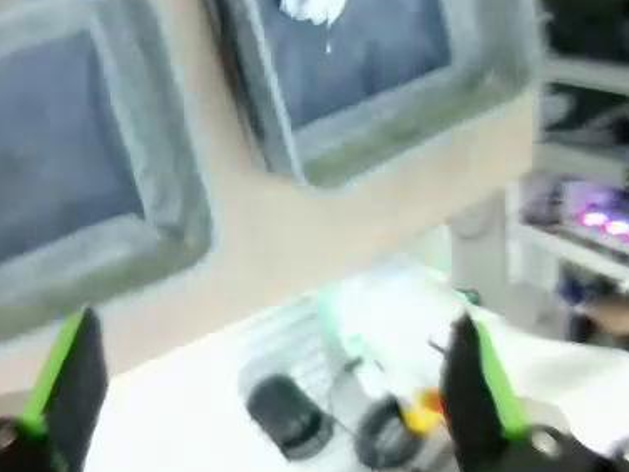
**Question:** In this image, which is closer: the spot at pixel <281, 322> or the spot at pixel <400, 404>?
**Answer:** spot at pixel <281, 322>

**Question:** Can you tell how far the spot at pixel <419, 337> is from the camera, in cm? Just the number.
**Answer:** 74.9

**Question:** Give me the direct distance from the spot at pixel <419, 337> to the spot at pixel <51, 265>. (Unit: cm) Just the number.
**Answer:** 46.1

